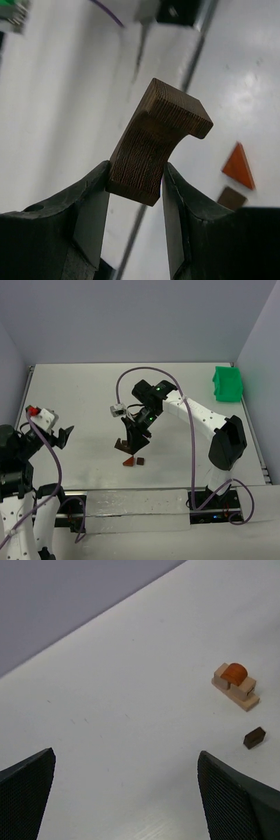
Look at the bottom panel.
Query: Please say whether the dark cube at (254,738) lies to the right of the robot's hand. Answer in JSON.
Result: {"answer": true}
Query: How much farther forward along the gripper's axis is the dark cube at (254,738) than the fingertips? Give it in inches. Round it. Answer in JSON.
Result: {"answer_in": 7}
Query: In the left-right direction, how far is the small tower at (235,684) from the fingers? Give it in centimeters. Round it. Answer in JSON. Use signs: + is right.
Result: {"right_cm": 17}
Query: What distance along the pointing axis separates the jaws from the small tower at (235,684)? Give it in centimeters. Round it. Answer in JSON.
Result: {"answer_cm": 26}
